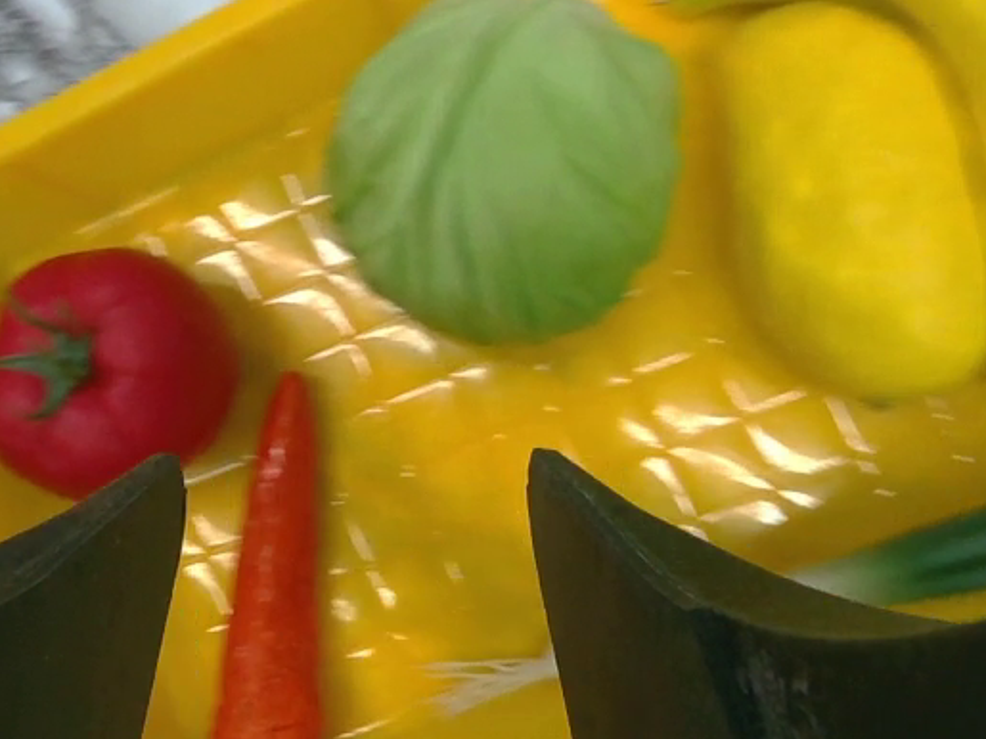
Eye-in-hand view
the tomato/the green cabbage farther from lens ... the tomato
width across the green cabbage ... 0.090 meters
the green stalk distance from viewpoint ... 0.196 meters
